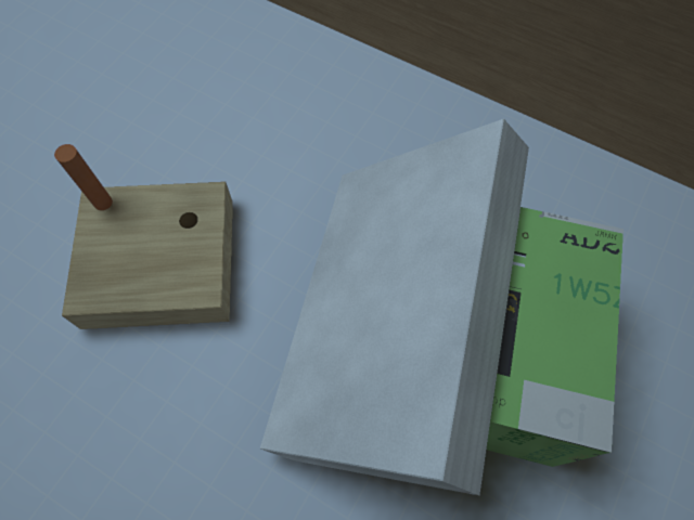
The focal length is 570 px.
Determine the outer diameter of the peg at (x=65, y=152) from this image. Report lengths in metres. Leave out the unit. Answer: 0.01
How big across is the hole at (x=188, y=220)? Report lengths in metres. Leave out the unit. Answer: 0.01
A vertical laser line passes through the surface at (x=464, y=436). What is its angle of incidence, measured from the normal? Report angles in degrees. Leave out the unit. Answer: 45
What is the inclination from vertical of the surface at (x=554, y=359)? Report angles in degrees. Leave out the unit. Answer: 90
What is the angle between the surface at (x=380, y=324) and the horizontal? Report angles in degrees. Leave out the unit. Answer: 45
